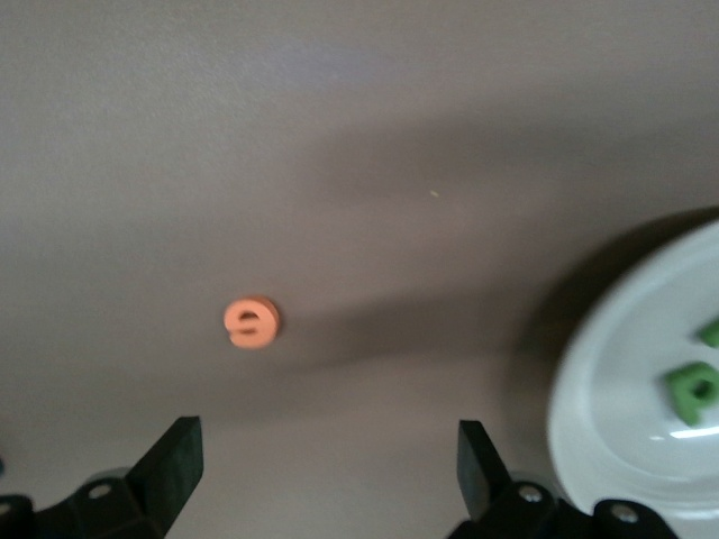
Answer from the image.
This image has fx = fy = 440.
- What is the direct line distance between the spot at (469, 464) and the beige plate near (618, 393)? A rough figure will do.
- approximately 14 cm
- Is the spot at (340, 122) less than 32 cm from the camera? Write 1 for yes and 0 for no.
- 1
- Is it more than 40 cm from the camera to the spot at (176, 234)? Write 1 for yes and 0 for no.
- 0
- The beige plate near (618, 393) is how far from the camera? A rough figure will do.
- approximately 22 cm
- Depth of the spot at (469, 464) from the viewer? A rough figure will do.
- approximately 13 cm
- dist the spot at (214, 79) to the spot at (176, 234)? A rough figure will do.
- approximately 7 cm
- What is the true 3D distance from the spot at (561, 270) to the spot at (594, 460)? A rough figure will do.
- approximately 11 cm
- What is the depth value of the spot at (214, 79)? A rough figure will do.
- approximately 18 cm
